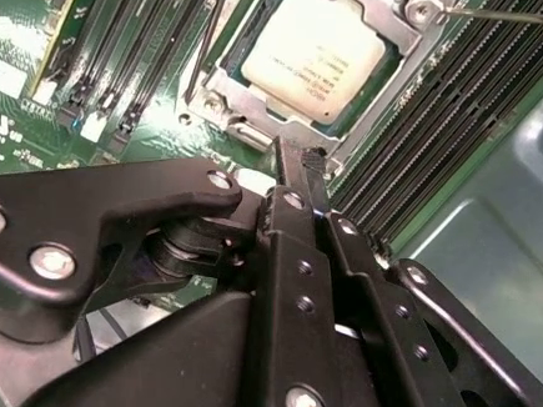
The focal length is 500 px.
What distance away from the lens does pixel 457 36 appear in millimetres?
188

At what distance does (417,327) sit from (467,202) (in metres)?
0.137

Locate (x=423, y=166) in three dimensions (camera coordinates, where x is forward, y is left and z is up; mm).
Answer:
(213, -65, 16)

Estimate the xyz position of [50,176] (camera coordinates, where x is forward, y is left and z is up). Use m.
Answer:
(0.084, 0.038, 0.005)

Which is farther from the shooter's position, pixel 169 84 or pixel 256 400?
pixel 169 84

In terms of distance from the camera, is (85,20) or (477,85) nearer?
(85,20)

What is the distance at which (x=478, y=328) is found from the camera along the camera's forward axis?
11.2cm

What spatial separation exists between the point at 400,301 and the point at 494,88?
0.133m

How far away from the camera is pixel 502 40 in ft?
0.616

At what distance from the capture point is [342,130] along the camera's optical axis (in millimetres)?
202

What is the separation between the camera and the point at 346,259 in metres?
0.113

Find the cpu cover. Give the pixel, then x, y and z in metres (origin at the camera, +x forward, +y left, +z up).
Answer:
(231, 86), at (0.184, 0.015, 0.044)

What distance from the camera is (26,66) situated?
183 mm

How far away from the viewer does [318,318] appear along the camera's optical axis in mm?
83

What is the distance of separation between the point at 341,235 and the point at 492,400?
48mm

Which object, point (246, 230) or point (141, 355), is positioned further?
point (246, 230)

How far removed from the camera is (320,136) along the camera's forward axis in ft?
0.652
